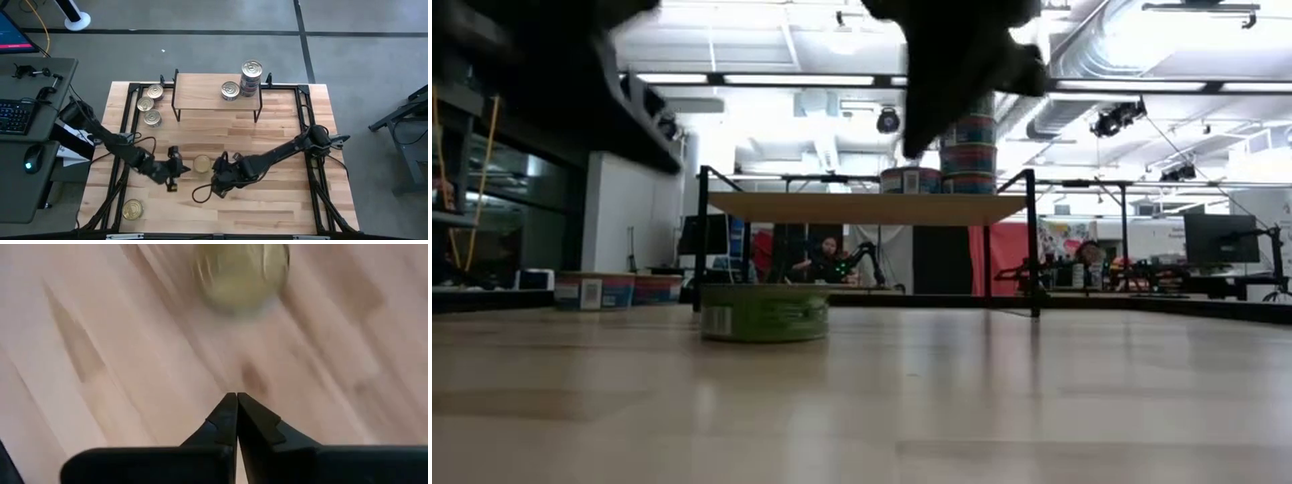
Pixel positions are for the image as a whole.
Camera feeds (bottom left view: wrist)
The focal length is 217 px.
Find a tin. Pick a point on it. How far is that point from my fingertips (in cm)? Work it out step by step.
Where the fingertips would meet: at (238, 401), depth ~ 10.9 cm
Tin: at (241, 268), depth ~ 21.6 cm
Forward = object depth - fingertip depth = 21.6 - 10.9 = 10.7 cm
Right of the fingertips ~ 1.3 cm
Down from the fingertips ~ -11.5 cm
Straight-line distance = sqrt(forward**2 + right**2 + down**2) = sqrt(10.7**2 + 1.3**2 + (-11.5)**2) = 15.8 cm
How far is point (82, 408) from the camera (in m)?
0.216
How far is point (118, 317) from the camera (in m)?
0.220
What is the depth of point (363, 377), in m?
0.205
